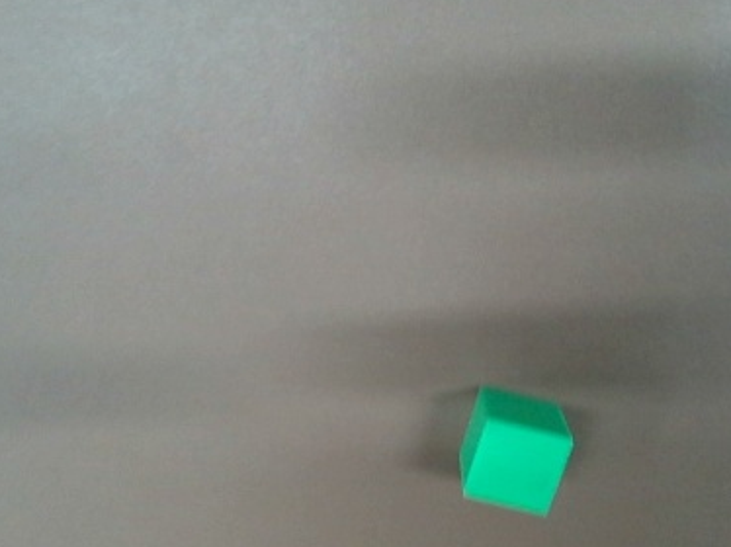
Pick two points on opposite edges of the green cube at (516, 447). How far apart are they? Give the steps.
Physical span ≈ 4.5 cm
Opposite edges: (502, 505), (529, 397)
Span in pixels = sqrt((529 - 502)^2 + (505 - 397)^2) = 111 px
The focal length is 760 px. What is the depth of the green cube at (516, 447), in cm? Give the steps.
Depth = focal length * physical span / span in pixels = 760 * 4.5 / 111 = 30.8 cm
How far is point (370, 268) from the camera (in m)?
0.30
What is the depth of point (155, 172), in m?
0.29
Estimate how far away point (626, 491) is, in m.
0.33
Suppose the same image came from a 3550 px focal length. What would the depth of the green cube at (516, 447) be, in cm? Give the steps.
Depth = focal length * physical span / span in pixels = 3550 * 4.5 / 111 = 143.9 cm
